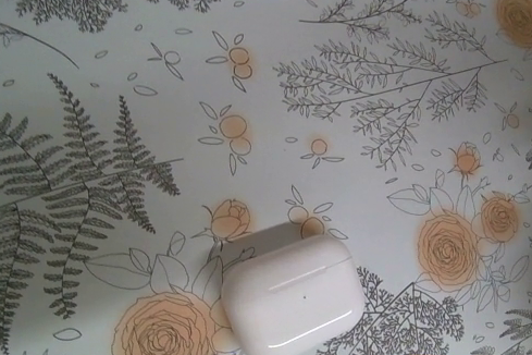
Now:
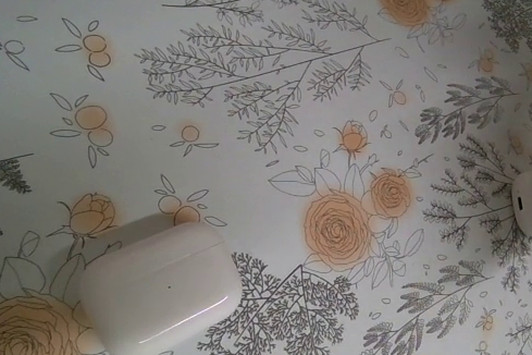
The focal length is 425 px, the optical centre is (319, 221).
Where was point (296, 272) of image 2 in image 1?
[408, 290]
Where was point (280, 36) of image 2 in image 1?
[403, 54]
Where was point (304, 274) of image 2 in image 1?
[415, 292]
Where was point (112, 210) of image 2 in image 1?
[247, 217]
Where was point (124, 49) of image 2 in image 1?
[264, 62]
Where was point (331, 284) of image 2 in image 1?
[439, 304]
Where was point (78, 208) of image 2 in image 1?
[219, 213]
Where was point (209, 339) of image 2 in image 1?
[327, 347]
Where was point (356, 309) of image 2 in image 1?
[461, 331]
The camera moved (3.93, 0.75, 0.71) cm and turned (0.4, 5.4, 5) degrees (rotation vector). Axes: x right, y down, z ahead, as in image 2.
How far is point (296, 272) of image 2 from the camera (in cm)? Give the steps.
Match in image 1: (408, 290)
Lens distortion: small
Corrected for the turn = (408, 290) rotated by (-0.4, -5.4, -5) degrees = (373, 286)
Parallax in x = 373 − 296 = 77 px
Pixels from centre = 373 − 319 = 54 px
Depth = (focal length × move right − pixels from centre × move ahead) / parallax = (425 × 3.93 − 54 × 0.71) / 77 = (1670.25 − 38.34) / 77 = 1631.91 / 77 = 21.2 cm
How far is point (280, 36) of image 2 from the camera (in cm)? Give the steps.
Match in image 1: (403, 54)
Lens distortion: small
Corrected for the turn = (403, 54) rotated by (-0.4, -5.4, -5) degrees = (347, 55)
Parallax in x = 347 − 280 = 67 px
Pixels from centre = 347 − 319 = 28 px
Depth = (focal length × move right − pixels from centre × move ahead) / parallax = (425 × 3.93 − 28 × 0.71) / 67 = (1670.25 − 19.88) / 67 = 1650.37 / 67 = 24.6 cm
